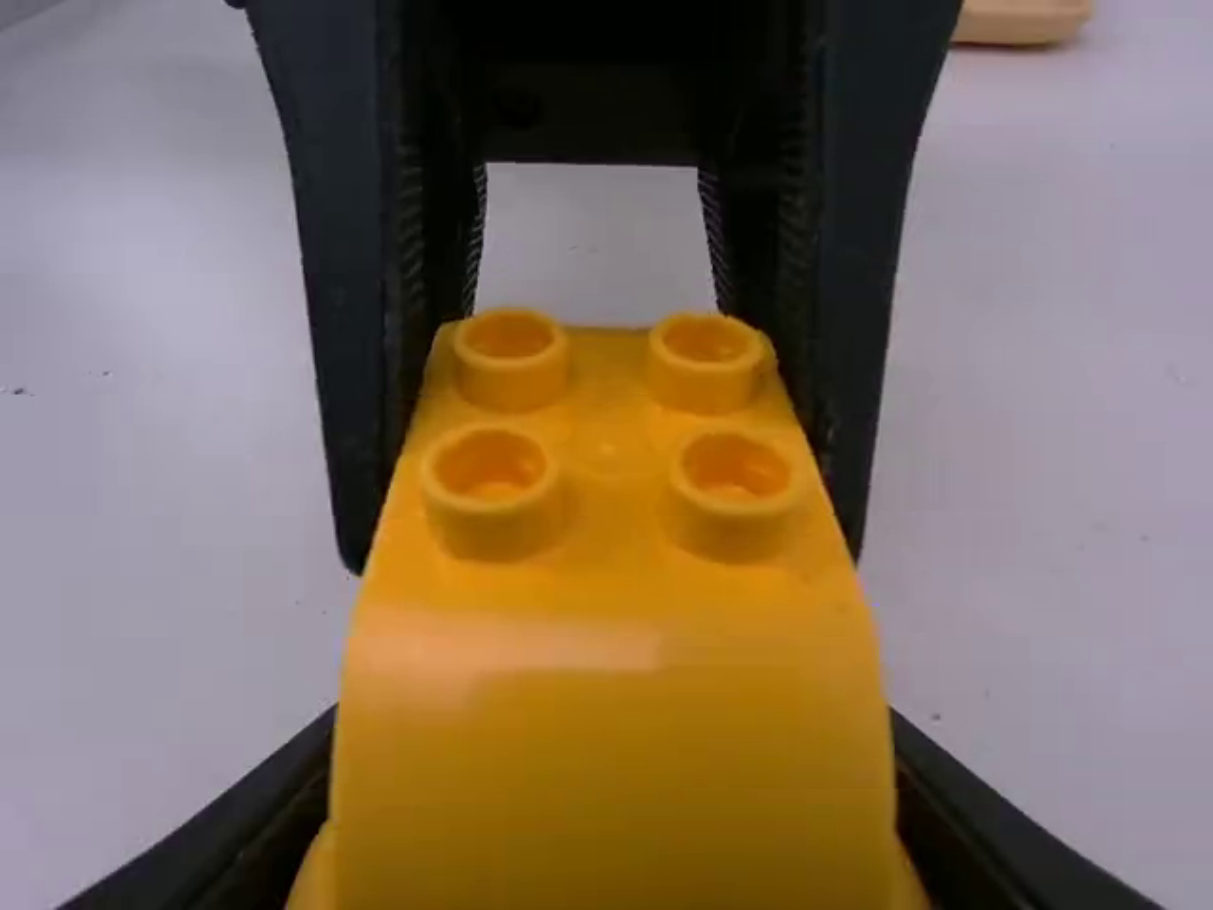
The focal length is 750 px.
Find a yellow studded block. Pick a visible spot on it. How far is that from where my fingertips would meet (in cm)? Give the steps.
Where the fingertips would meet: pixel (614, 736), depth ≈ 9.5 cm
Yellow studded block: pixel (613, 702), depth ≈ 4.6 cm
Forward = object depth − fingertip depth = 4.6 − 9.5 = -4.9 cm
Right of the fingertips ≈ 0.0 cm
Down from the fingertips ≈ -2.0 cm
Straight-line distance = √(forward² + right² + down²) = √((-4.9)² + 0.0² + (-2.0)²) = 5.3 cm
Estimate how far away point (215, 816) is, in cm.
6.4
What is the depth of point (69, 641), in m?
0.116
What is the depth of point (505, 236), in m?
0.205
